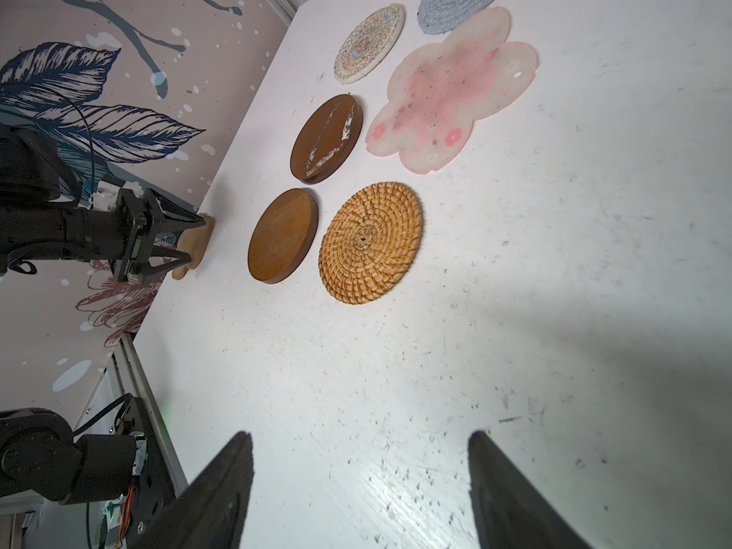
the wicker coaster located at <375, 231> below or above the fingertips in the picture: Above
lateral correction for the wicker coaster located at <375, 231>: Right
